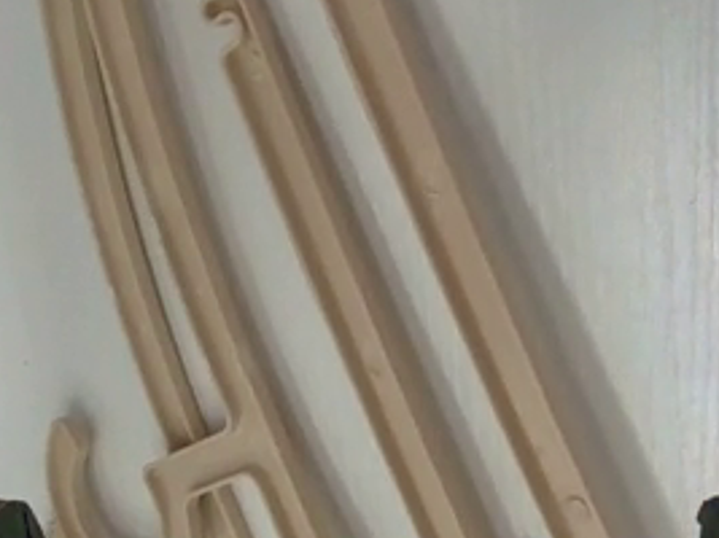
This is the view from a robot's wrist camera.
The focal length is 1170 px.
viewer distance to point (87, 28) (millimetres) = 364
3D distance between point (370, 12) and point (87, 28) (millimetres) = 113
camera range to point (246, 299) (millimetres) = 347
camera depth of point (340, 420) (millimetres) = 334
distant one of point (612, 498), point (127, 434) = point (127, 434)
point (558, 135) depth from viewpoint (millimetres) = 269
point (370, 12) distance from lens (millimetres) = 291
